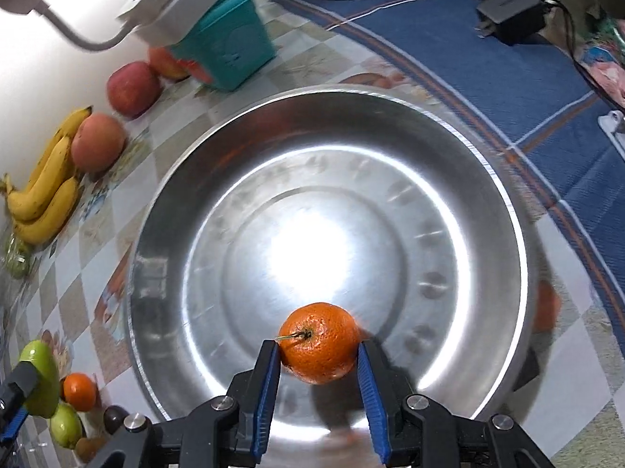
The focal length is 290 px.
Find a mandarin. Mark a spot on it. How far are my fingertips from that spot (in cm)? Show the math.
Where the fingertips would meet: at (317, 354), depth ≈ 12.9 cm
Mandarin: at (319, 347), depth ≈ 11.7 cm
Forward = object depth − fingertip depth = 11.7 − 12.9 = -1.2 cm
Right of the fingertips ≈ 0.1 cm
Down from the fingertips ≈ -0.7 cm
Distance = √(forward² + right² + down²) = √((-1.2)² + 0.1² + (-0.7)²) = 1.4 cm
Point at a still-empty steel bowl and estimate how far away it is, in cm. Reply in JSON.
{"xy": [166, 290], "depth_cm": 18.0}
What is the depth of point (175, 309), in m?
0.180
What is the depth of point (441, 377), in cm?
12.9
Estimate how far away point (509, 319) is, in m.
0.106
